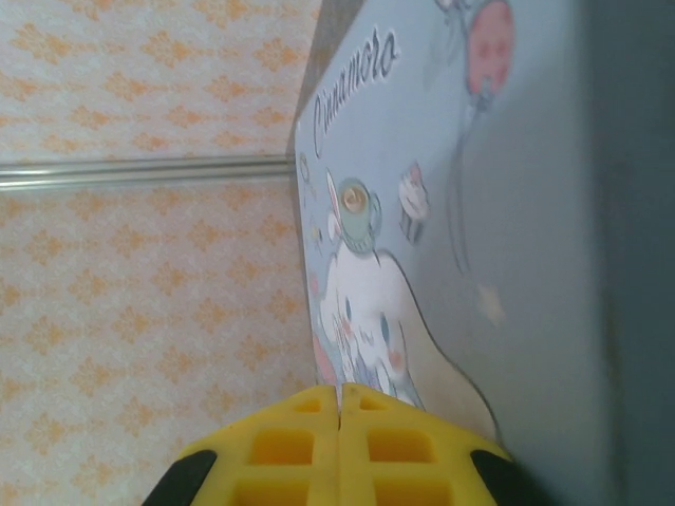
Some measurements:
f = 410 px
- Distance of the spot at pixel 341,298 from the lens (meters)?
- 0.151 m
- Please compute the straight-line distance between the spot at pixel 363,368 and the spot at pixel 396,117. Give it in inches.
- 3.1 in
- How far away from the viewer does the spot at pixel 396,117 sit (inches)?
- 3.6 in
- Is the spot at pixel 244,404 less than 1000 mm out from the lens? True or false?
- true
